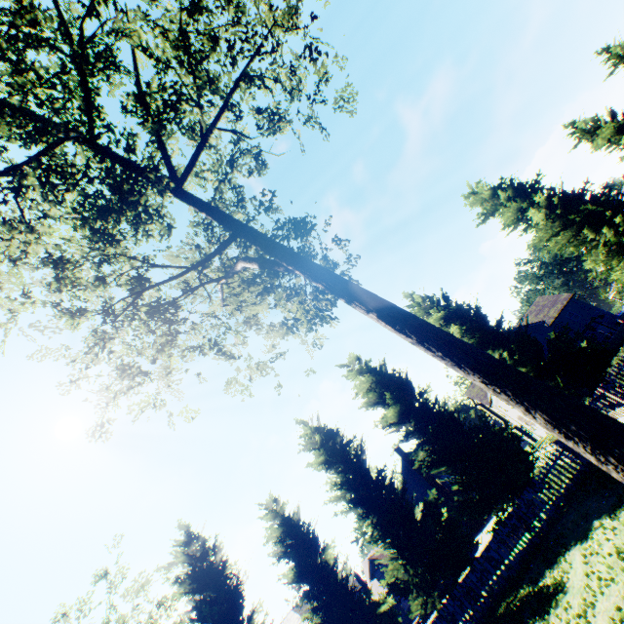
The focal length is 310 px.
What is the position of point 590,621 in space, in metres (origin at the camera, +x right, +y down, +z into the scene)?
(5.40, 6.01, 6.05)

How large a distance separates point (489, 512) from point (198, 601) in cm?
1663

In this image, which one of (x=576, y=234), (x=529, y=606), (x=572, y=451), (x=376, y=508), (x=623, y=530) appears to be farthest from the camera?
(x=576, y=234)

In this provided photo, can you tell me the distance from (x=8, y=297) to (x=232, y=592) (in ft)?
59.7

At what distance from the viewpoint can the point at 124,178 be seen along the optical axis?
10.2 metres

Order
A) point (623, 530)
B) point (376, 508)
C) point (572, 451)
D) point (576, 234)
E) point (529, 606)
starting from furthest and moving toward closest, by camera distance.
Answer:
point (576, 234) > point (376, 508) > point (572, 451) > point (529, 606) > point (623, 530)

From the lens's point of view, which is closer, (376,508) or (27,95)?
(27,95)

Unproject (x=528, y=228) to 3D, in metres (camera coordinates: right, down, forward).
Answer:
(15.54, -5.97, 22.34)

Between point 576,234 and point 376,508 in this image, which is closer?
point 376,508

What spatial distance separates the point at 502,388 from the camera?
541 centimetres

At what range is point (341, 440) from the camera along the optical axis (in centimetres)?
1925

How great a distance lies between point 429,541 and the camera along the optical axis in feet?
48.0

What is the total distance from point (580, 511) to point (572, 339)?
8.96m

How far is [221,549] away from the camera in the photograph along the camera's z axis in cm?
1975

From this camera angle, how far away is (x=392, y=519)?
50.0 ft

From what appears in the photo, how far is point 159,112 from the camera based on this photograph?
31.0 feet

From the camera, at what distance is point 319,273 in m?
7.96

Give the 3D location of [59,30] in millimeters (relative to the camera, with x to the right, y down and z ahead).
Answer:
(-7138, -7966, 8836)

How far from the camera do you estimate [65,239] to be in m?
11.5

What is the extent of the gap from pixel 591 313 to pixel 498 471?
44.6 metres

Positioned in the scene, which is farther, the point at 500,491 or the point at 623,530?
the point at 500,491

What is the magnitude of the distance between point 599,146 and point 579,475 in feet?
71.6

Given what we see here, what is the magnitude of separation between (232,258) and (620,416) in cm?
1282
